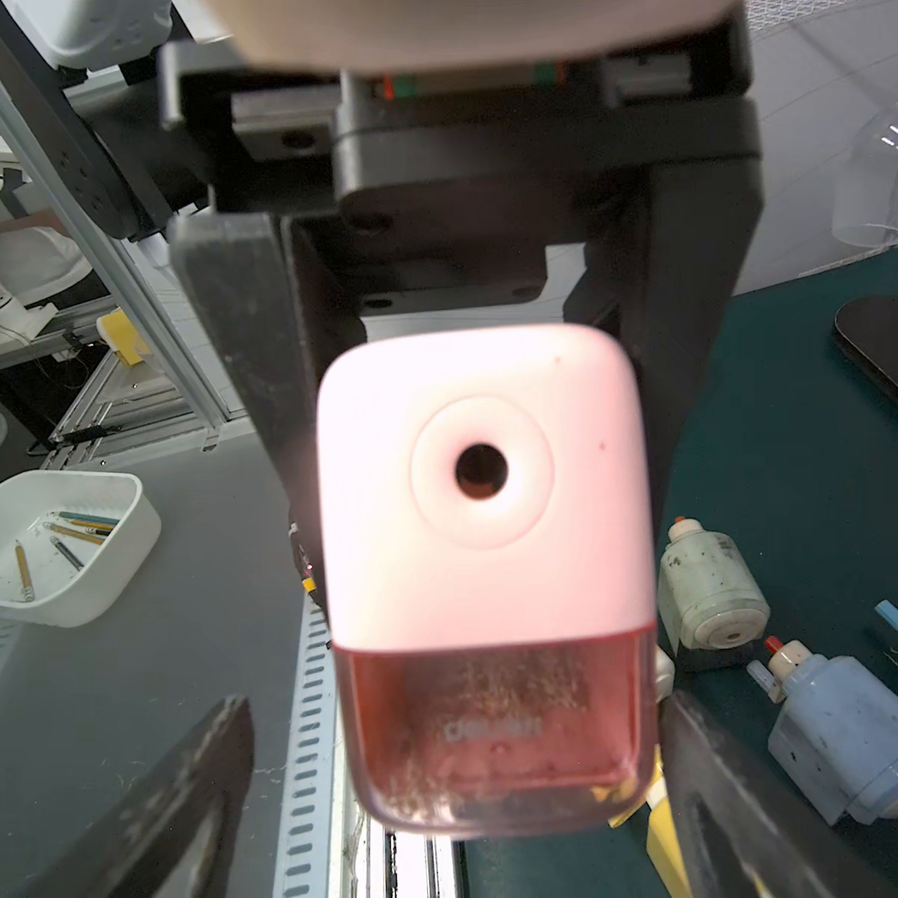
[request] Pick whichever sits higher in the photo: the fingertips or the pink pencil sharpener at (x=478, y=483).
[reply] In the photo, the pink pencil sharpener at (x=478, y=483) appears higher than the fingertips.
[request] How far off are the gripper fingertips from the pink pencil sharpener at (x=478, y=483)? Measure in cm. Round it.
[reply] I'd put it at 5 centimeters.
